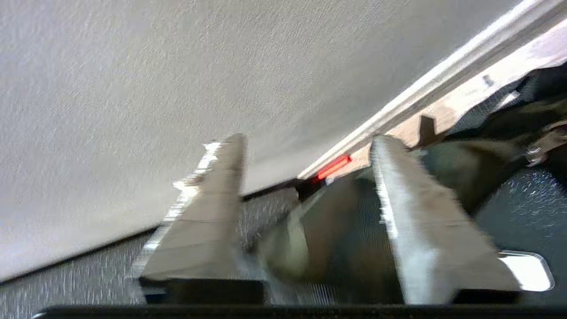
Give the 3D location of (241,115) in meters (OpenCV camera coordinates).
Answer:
(-0.036, -0.037, 0.236)

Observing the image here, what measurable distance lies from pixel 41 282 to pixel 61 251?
0.095 m

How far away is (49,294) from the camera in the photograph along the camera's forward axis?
530 mm

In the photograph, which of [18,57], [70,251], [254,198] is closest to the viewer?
[18,57]

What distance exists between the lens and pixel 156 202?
1.409 ft

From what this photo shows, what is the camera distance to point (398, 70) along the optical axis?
27.5 cm

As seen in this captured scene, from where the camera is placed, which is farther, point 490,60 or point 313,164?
point 313,164

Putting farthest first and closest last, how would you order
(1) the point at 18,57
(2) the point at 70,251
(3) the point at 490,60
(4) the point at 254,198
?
(4) the point at 254,198 → (2) the point at 70,251 → (3) the point at 490,60 → (1) the point at 18,57

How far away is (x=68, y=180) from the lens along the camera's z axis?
9.19 inches

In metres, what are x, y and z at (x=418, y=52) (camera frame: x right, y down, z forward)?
(0.116, -0.094, 0.248)

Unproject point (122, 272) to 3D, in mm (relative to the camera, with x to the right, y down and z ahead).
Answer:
(-337, 232, 587)

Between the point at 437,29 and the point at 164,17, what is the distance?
200 millimetres

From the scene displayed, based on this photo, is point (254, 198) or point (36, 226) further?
point (254, 198)

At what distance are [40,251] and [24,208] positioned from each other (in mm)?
254

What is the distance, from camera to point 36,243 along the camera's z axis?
37.9cm

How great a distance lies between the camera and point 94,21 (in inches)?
4.11

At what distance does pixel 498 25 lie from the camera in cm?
24.5

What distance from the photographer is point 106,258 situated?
0.584 metres

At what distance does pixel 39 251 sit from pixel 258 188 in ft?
1.344

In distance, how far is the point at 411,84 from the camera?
0.336 meters

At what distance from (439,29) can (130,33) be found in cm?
21.6

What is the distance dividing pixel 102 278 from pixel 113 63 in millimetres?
597

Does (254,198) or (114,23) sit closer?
(114,23)
